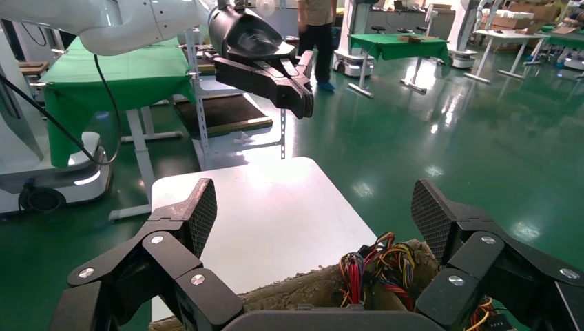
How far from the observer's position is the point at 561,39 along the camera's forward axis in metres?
4.221

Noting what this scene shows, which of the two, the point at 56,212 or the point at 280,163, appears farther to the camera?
the point at 56,212

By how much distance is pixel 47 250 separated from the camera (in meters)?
1.525

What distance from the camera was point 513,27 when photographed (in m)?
4.244

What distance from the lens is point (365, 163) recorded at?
2306mm

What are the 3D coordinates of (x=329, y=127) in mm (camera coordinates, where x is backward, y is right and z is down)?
(-2814, 332, -389)

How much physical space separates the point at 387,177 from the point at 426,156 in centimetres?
49.6

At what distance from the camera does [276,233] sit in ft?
2.691

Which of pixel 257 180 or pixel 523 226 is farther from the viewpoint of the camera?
pixel 523 226

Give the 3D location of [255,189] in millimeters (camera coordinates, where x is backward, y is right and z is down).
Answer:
(-981, -126, 67)

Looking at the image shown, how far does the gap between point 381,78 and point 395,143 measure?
1844 millimetres

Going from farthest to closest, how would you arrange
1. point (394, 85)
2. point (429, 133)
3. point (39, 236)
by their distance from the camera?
point (394, 85)
point (429, 133)
point (39, 236)

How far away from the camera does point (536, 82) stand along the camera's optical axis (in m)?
4.084

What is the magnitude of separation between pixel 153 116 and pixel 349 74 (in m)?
2.688

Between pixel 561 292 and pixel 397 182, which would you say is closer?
pixel 561 292

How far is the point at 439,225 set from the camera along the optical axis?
11.9cm

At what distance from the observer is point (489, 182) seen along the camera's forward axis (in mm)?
2136

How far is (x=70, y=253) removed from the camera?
151.8 centimetres

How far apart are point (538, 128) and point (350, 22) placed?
2.564 m

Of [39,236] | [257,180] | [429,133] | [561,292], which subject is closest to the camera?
[561,292]

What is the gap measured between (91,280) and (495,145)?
309.7 centimetres

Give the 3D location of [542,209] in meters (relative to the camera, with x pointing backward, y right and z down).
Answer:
(-1.895, 1.583, 0.258)

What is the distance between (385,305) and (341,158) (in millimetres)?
1979
